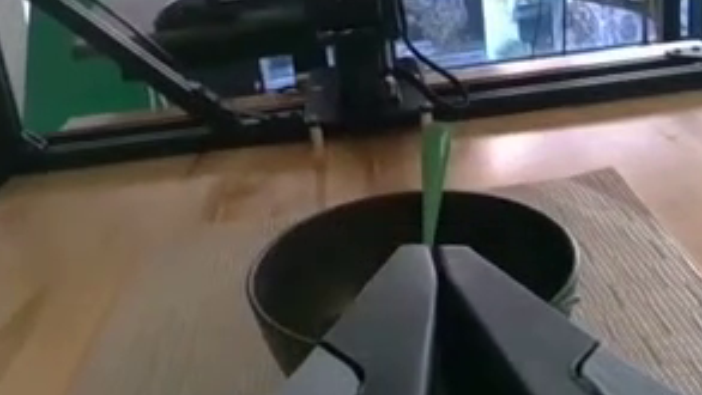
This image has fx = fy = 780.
depth of the point at (509,307)
Roughly is fine.
8 cm
Depth to the point at (377,51), please. Roughly is fine.
74 cm
If I'm looking through this camera, how far away is the point at (75,374)? Roughly is fine.
44 cm
